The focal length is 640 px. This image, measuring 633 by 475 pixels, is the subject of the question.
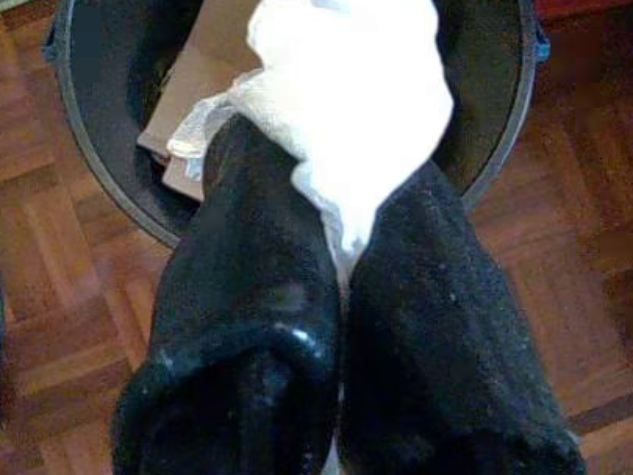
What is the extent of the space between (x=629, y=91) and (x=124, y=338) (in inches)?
22.92

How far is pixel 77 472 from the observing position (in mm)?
658

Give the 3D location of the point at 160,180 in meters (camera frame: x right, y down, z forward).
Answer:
(-0.111, -0.040, 0.440)

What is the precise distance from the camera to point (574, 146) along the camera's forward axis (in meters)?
0.659

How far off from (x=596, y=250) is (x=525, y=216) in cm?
8.2

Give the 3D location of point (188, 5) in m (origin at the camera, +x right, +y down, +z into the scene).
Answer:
(-0.100, -0.180, 0.476)

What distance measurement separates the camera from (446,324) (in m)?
0.057

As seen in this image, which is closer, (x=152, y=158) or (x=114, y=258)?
(x=152, y=158)

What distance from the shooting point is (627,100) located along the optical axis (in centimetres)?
65.3

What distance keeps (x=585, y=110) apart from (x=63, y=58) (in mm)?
518

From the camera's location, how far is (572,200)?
66.3 cm

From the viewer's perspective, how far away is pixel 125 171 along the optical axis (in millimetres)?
398

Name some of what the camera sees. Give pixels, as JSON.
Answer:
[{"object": "white tissue wad", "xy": [346, 92]}]

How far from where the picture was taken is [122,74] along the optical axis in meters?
0.436

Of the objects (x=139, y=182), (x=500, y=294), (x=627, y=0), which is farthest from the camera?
(x=627, y=0)

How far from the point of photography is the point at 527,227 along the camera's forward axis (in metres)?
0.666

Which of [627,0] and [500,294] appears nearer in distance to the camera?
[500,294]

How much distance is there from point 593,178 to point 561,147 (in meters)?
0.046
